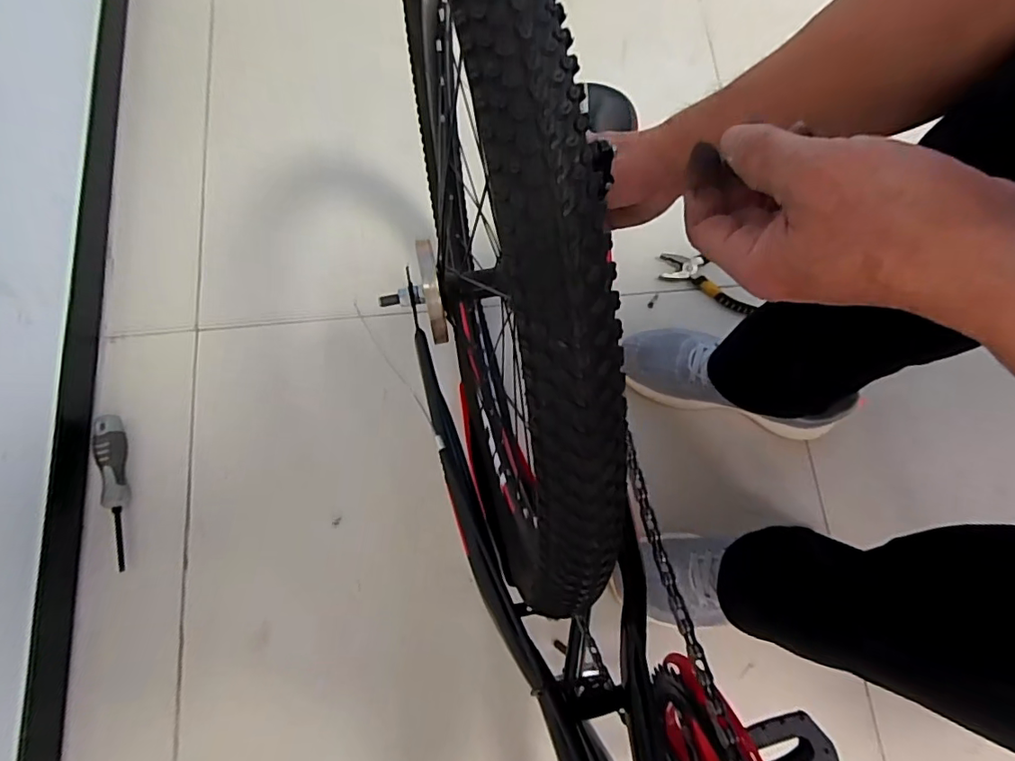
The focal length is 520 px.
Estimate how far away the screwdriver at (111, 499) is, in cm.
65.2
